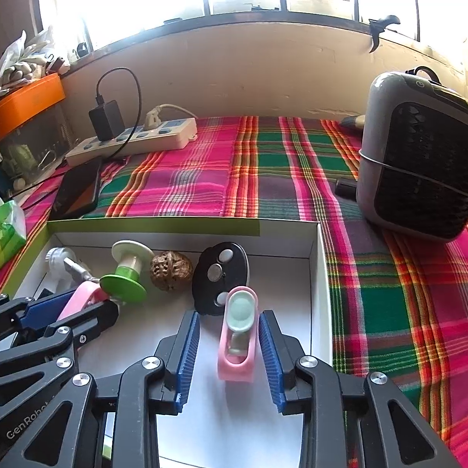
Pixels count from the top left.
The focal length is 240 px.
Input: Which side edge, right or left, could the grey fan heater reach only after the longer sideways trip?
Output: left
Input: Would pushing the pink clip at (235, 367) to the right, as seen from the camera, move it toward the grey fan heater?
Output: yes
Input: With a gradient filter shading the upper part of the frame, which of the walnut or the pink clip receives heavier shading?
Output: the walnut
